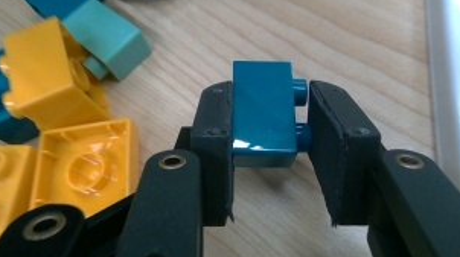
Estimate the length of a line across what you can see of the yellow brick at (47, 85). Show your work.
Actual size ≈ 3.7 cm
Endpoints: (25, 27), (64, 127)
Apparent size = √((64 - 25)² + (127 - 27)²) = 107 px
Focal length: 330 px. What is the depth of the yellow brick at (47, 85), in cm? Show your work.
Depth = focal length · actual size / apparent size = 330 · 3.7 / 107 = 11.4 cm
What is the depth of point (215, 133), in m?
0.073
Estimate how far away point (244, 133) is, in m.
0.087
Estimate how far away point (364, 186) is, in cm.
7.3
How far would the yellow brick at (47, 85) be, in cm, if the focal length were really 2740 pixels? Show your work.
Depth = focal length · actual size / apparent size = 2740 · 3.7 / 107 = 94.7 cm
